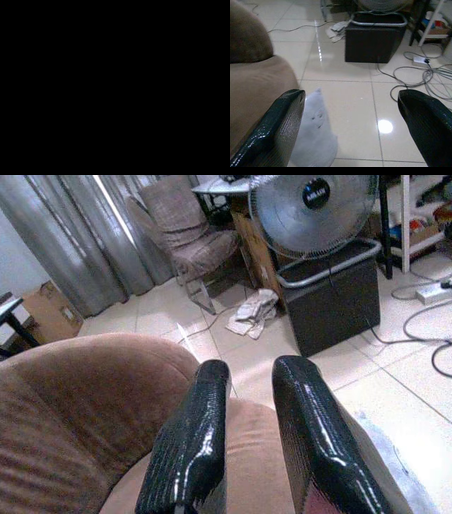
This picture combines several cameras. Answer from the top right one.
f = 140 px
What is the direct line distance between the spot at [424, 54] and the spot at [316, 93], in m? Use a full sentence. From the spot at [424, 54] to the spot at [316, 93] it is 1.114 metres.
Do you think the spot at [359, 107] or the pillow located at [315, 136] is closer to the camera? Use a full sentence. When the spot at [359, 107] and the pillow located at [315, 136] are compared by distance to the camera, the closer is the pillow located at [315, 136].
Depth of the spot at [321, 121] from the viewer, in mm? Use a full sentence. Along the camera's viewing axis, the spot at [321, 121] is 543 millimetres out.
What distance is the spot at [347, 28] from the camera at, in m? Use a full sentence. The range from the camera to the spot at [347, 28] is 0.985 metres.
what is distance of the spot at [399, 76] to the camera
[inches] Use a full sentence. From the viewpoint of this photo, the spot at [399, 76] is 42.4 inches away.
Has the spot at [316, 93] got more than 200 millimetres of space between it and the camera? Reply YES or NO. YES
